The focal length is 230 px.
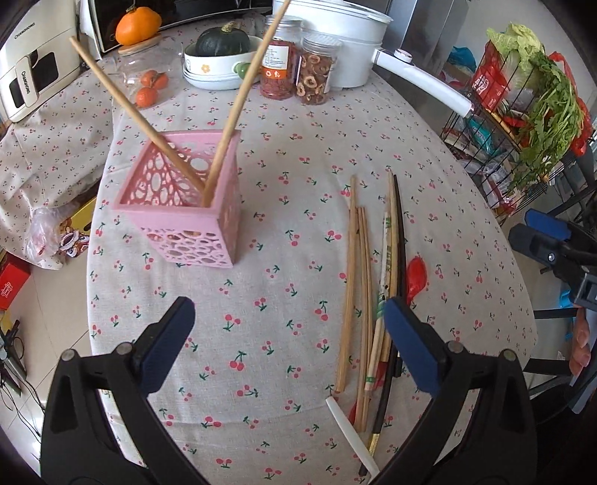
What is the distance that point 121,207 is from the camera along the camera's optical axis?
116mm

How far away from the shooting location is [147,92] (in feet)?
0.945

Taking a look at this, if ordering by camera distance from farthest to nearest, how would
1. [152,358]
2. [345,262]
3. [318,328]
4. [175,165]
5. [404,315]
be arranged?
[345,262] > [318,328] > [175,165] > [404,315] > [152,358]

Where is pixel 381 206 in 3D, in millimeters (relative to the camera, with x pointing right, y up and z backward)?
(113, 35, -260)

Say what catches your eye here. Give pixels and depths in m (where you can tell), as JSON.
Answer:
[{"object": "red spoon", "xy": [416, 276], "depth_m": 0.216}, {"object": "squash", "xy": [221, 42], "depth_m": 0.271}, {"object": "pink perforated holder", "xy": [186, 208], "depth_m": 0.119}, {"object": "white utensil", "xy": [350, 428]}]

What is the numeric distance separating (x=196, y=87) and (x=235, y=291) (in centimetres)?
37.7

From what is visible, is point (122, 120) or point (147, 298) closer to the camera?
point (147, 298)

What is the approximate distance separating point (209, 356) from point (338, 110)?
392 mm

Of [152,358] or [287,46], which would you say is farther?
[287,46]

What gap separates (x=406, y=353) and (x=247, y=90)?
0.174 metres

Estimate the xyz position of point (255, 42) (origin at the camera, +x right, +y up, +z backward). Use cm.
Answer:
(-6.3, 36.6, -32.0)

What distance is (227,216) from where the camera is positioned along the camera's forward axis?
0.165 metres

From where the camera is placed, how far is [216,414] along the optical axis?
0.143 meters

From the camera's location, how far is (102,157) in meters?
0.398

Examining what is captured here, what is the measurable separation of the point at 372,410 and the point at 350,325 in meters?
0.089

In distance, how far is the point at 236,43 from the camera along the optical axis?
281 mm

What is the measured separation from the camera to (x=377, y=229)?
0.800ft

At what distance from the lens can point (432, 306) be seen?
0.204 meters
